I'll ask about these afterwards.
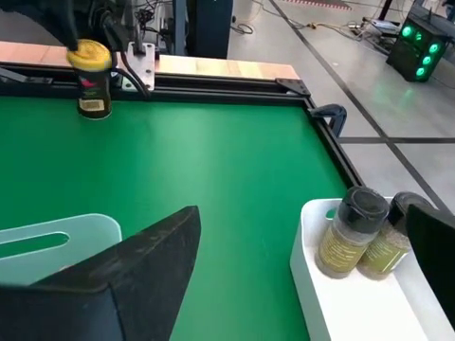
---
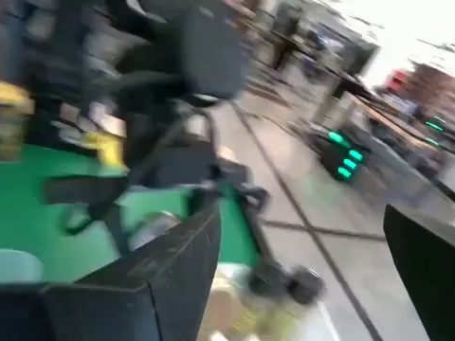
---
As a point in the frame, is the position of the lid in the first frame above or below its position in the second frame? Above.
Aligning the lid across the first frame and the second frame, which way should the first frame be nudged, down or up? Down.
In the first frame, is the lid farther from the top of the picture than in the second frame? No.
